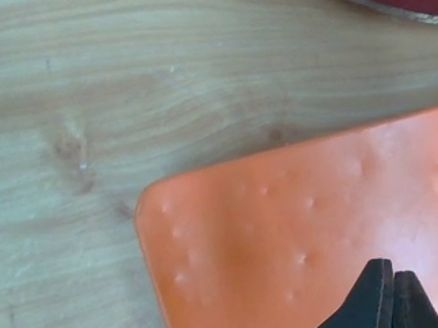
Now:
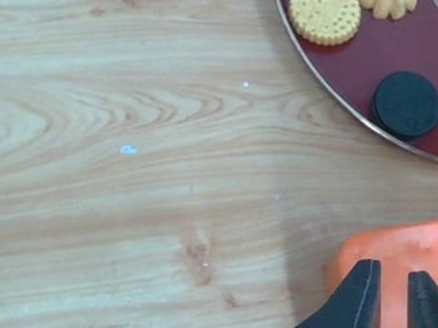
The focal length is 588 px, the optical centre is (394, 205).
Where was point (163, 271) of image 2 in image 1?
[26, 179]
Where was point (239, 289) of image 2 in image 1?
[133, 195]
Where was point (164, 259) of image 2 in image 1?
[25, 163]
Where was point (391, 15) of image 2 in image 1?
out of view
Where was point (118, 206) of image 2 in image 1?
out of view
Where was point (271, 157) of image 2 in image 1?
[158, 14]
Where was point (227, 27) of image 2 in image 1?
out of view
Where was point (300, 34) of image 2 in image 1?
out of view
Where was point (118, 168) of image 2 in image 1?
out of view
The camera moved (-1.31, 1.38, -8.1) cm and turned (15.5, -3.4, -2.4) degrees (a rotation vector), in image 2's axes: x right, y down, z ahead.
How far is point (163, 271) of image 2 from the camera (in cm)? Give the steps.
Match in image 1: (26, 179)
Lens distortion: too large to triangulate
Estimated depth ≈ 34.1 cm
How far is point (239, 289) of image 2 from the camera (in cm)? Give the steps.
Match in image 1: (133, 195)
Lens distortion: small
With the camera's turn undone = (133, 195) rotated by (-15.5, 3.4, 2.4) degrees = (164, 345)
Disparity in x = 164 − 239 = -75 px
Pixels from centre = 164 − 394 = -230 px
Depth = (focal length × move right − pixels from centre × move ahead) ÷ disparity = (588 × (-1.31) − (-230) × (-8.1)) ÷ (-75) = (-770.28 − 1863) ÷ (-75) = -2633.28 ÷ (-75) = 35.1 cm
